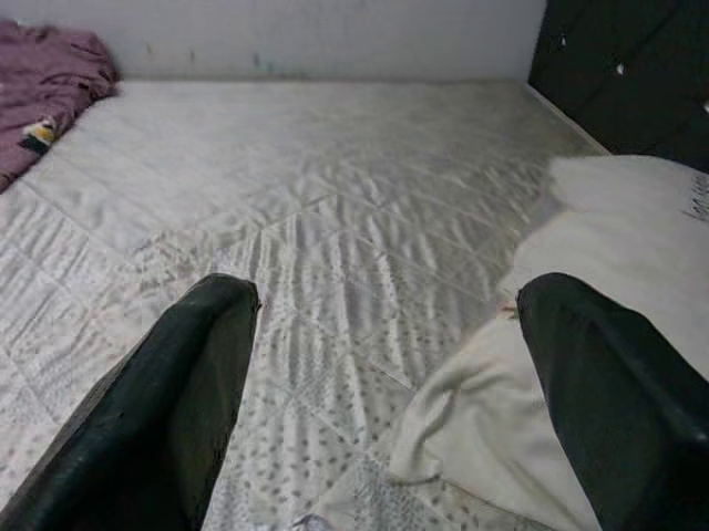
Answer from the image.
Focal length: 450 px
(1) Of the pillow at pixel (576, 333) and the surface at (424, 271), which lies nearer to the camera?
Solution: The pillow at pixel (576, 333)
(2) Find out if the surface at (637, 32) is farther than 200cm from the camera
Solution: No
